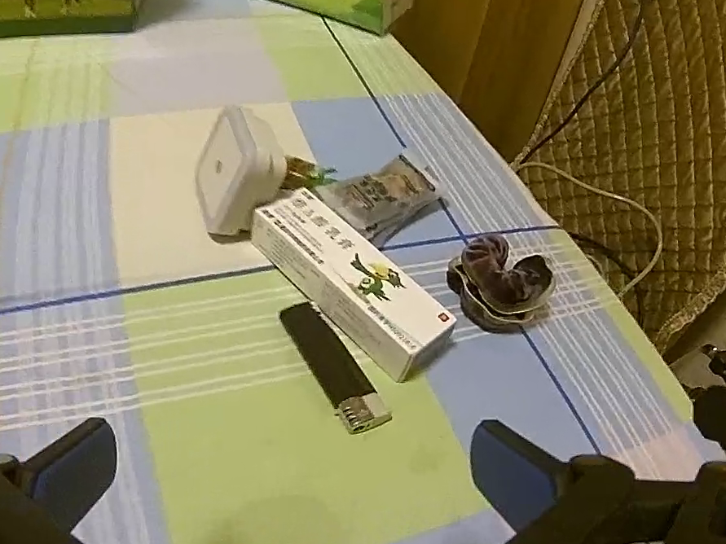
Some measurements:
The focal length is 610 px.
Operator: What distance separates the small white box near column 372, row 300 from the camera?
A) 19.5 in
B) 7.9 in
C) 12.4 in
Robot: C)
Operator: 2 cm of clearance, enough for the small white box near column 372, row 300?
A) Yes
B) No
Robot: B)
